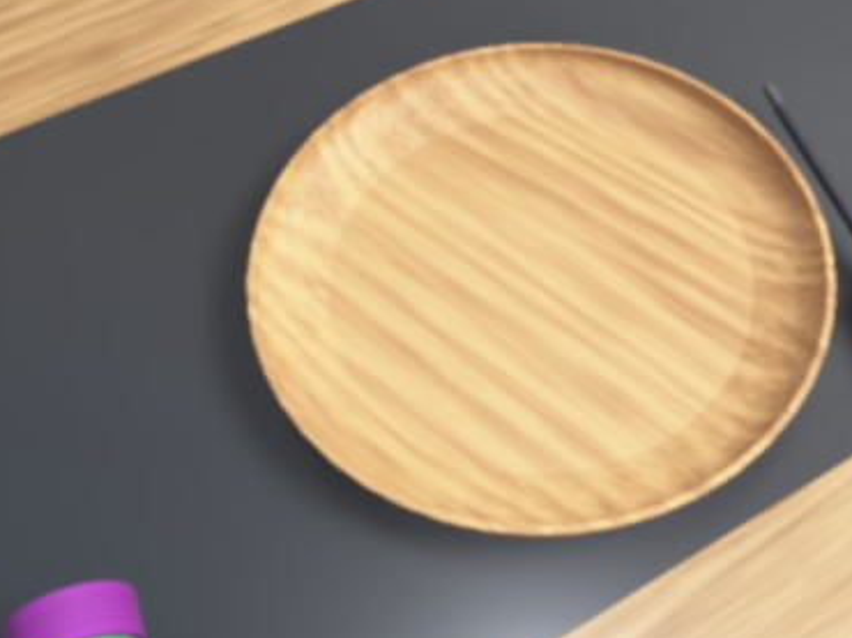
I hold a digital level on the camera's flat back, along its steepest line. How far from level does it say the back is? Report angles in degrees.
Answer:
31
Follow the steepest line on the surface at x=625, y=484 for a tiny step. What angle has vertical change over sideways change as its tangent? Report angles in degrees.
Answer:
22
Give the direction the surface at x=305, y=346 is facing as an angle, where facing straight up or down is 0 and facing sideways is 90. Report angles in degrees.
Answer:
23
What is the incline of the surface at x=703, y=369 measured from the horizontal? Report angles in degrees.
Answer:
0
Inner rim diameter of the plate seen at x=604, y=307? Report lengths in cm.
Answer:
18
